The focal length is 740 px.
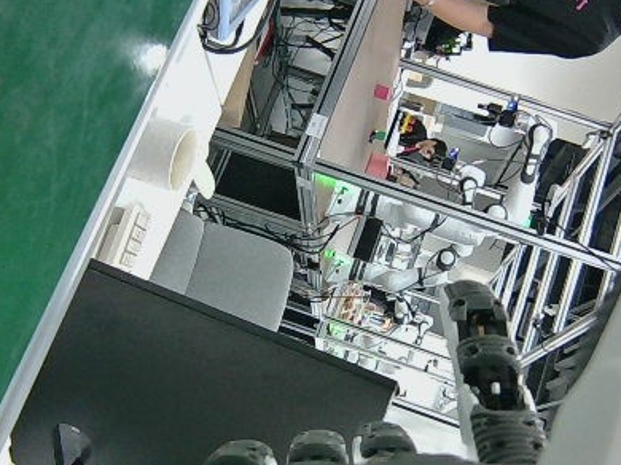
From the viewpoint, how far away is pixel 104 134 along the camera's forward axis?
25.2cm

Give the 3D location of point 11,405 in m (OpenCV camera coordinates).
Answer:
(-0.100, 0.058, 0.249)

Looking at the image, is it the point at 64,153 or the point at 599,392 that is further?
the point at 64,153

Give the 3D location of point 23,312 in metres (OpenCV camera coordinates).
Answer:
(-0.091, 0.026, 0.237)

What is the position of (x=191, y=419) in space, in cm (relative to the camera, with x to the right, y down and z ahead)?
(-9.1, 14.4, 56.5)

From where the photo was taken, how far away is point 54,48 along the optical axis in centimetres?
21.0

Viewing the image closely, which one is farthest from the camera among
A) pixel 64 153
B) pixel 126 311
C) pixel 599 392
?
pixel 126 311

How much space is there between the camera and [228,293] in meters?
1.843

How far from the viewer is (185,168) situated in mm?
939

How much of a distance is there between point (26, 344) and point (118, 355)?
0.323 m

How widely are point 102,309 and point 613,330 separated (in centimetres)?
49.9

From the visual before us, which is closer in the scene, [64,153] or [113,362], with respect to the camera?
[64,153]

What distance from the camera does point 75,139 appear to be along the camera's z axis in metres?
0.235

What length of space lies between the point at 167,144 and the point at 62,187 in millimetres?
667

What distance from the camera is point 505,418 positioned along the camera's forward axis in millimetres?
177

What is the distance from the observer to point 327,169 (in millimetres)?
2374

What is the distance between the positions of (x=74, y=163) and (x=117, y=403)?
0.393m

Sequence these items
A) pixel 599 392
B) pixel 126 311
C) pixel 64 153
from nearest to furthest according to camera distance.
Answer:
pixel 599 392 → pixel 64 153 → pixel 126 311

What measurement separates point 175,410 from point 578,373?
515 millimetres

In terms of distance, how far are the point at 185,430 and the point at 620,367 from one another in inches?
21.07

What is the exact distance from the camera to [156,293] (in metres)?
0.520

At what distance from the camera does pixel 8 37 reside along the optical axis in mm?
188
